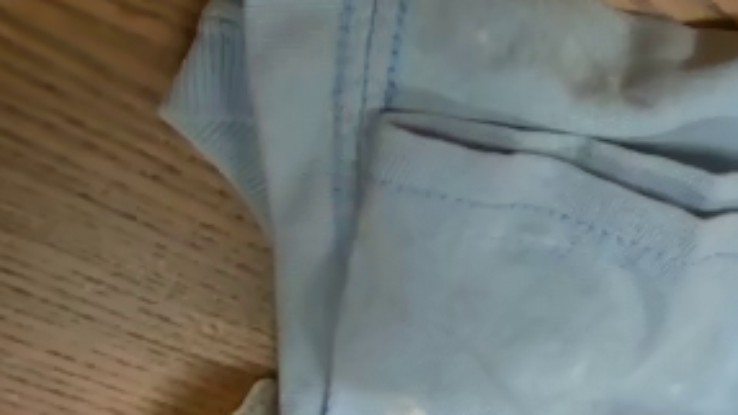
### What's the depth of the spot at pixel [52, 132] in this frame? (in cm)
roughly 16.4 centimetres

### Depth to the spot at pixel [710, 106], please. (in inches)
roughly 6.3 inches

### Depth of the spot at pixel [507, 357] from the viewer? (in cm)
roughly 17.2 centimetres

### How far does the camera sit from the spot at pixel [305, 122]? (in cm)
roughly 15.6 centimetres

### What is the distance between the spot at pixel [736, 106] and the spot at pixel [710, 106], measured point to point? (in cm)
roughly 0.6 centimetres

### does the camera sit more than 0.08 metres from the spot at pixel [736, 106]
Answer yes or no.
yes

